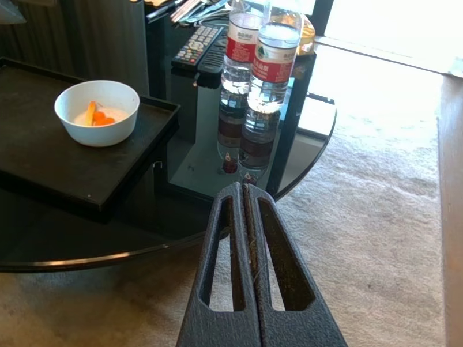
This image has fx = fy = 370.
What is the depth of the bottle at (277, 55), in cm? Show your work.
Real span ≈ 6.1 cm
Opposite edges: (256, 50), (294, 59)
Apparent span = √((294 - 256)² + (59 - 50)²) = 39 px
Depth = focal length · real span / apparent span = 370 · 6.1 / 39 = 57.9 cm
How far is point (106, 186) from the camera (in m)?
0.499
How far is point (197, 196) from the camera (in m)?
0.506
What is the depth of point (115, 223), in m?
0.464
